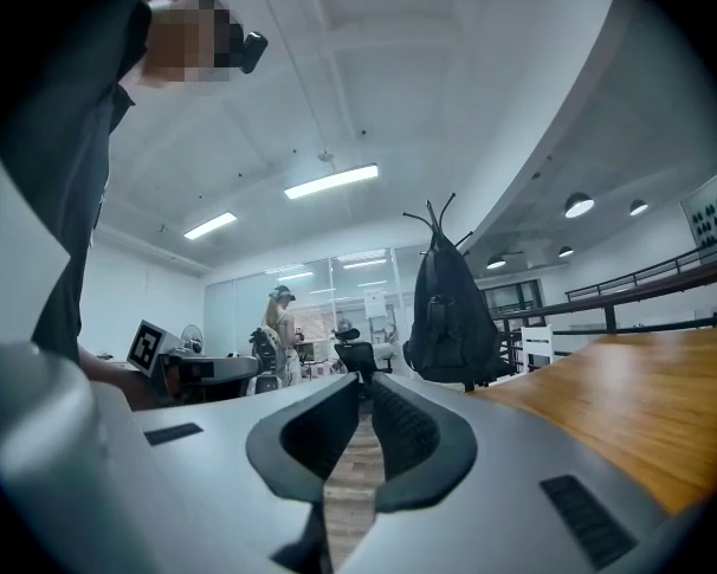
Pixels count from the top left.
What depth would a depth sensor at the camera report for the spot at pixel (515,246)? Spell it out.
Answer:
four hundred sixteen centimetres
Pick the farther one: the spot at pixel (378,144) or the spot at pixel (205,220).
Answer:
the spot at pixel (205,220)
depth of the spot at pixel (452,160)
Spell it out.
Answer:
two hundred thirty-seven centimetres
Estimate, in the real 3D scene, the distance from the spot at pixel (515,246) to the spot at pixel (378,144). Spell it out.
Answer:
four hundred eighty-three centimetres
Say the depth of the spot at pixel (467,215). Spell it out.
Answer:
two hundred twenty-nine centimetres
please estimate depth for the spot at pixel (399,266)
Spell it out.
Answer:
two hundred ninety-three centimetres
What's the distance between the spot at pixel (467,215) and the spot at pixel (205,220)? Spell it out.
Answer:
four hundred ninety-seven centimetres
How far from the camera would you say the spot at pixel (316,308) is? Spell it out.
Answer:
two hundred ninety-four centimetres
